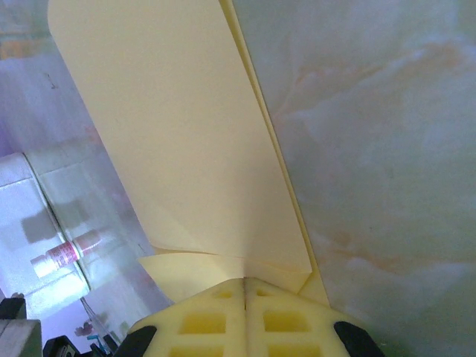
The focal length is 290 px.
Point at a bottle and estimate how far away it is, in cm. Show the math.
Location: (63, 255)
Endpoints: (64, 243), (74, 262)
Span in the image = √((74 − 64)² + (262 − 243)²) = 21 px
True span ≈ 2.9 cm
Distance from the camera = focal length × true span ÷ span in the image = 290 × 2.9 ÷ 21 = 40.0 cm
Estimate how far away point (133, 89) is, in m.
0.100
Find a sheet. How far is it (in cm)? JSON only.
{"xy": [172, 134], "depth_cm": 9.3}
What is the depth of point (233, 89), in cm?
6.7
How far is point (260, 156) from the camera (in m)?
0.069
